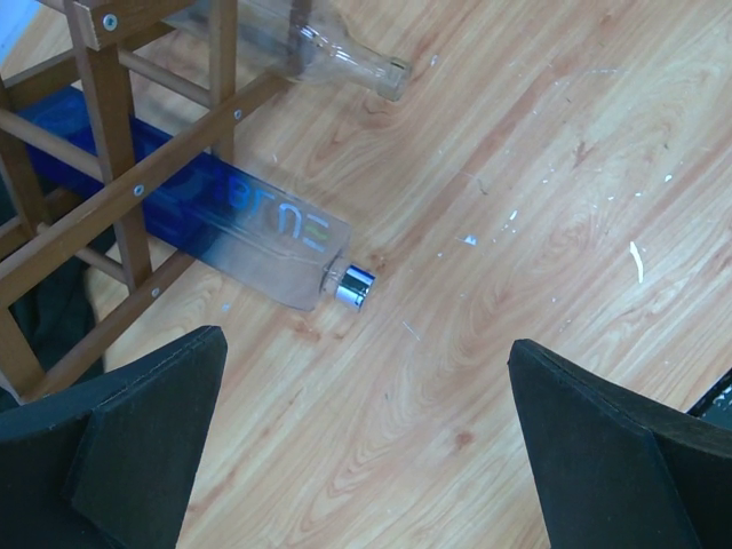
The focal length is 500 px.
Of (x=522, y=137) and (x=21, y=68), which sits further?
(x=21, y=68)

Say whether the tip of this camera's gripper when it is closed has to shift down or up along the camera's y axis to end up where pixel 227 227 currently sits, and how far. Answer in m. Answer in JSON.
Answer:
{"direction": "up", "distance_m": 0.054}

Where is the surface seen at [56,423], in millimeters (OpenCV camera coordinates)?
(-47, 23, 74)

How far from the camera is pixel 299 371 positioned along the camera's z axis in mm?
454

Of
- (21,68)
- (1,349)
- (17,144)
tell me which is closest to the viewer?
(1,349)

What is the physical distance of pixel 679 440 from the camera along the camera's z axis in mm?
70

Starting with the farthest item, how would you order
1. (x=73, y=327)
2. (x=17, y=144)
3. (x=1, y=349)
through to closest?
(x=73, y=327)
(x=17, y=144)
(x=1, y=349)

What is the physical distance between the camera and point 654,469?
0.07 meters

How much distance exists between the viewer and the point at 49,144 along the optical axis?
1.022 ft

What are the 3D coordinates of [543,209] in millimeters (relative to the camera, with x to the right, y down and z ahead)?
(150, -55, 416)

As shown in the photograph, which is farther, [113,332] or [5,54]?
[5,54]

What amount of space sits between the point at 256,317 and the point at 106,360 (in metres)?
0.16

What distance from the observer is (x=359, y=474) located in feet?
1.46

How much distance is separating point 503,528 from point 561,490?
370mm

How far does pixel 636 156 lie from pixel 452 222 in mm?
159

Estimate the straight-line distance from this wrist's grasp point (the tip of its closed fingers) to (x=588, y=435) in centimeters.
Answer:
7.1

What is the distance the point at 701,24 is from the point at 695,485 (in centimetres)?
46.3

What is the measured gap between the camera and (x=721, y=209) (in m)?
0.39

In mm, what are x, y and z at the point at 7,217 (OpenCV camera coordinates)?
(-327, -52, 448)

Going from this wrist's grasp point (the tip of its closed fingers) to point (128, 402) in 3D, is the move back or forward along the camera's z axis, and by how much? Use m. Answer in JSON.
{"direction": "back", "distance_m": 0.058}

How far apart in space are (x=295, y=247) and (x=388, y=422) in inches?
7.38

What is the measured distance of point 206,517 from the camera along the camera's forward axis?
47.1 cm

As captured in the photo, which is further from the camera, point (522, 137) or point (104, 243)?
point (104, 243)

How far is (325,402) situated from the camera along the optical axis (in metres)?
0.45

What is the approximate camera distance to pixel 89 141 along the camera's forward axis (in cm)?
39.7

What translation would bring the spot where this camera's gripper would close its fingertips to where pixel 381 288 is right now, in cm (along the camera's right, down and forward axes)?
(1.4, -0.7, 29.1)

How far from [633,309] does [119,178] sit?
1.292 ft
